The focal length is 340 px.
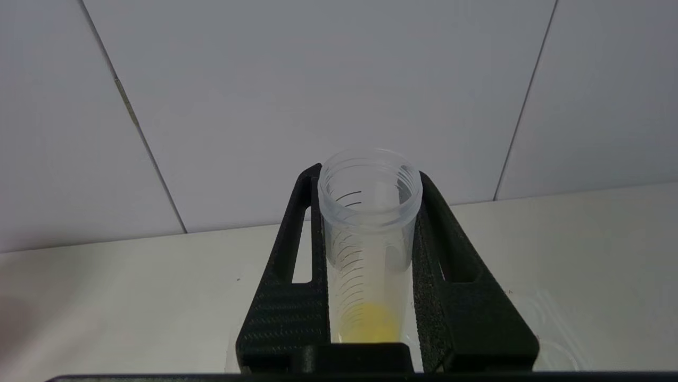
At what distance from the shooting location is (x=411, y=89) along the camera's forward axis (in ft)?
1.13

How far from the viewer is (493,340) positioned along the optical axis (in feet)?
0.21

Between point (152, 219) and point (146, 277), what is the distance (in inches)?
2.86

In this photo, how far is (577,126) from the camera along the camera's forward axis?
39.5cm

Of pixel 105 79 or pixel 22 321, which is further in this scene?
pixel 22 321

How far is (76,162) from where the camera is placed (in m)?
0.35

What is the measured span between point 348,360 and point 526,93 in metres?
0.38

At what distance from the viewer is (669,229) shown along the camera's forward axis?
411mm

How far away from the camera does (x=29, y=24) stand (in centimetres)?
27.1

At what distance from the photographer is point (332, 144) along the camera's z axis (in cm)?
37.6

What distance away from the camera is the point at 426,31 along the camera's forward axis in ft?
1.02

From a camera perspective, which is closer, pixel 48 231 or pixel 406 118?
pixel 406 118

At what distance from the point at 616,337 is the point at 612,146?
0.23 m

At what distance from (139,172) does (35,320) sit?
179 mm

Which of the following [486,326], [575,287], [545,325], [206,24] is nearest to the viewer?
[486,326]

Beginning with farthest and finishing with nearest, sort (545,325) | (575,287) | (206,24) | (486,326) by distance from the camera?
(575,287), (545,325), (206,24), (486,326)

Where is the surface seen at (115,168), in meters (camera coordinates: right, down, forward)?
(-0.241, -0.025, 0.365)

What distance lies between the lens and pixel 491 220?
1.419 ft

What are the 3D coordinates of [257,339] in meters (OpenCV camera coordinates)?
(-0.016, 0.029, 0.067)

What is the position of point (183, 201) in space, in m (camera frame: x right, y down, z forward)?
(-0.185, 0.013, 0.404)

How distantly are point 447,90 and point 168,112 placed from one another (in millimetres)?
279

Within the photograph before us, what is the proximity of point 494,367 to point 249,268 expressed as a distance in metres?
0.35
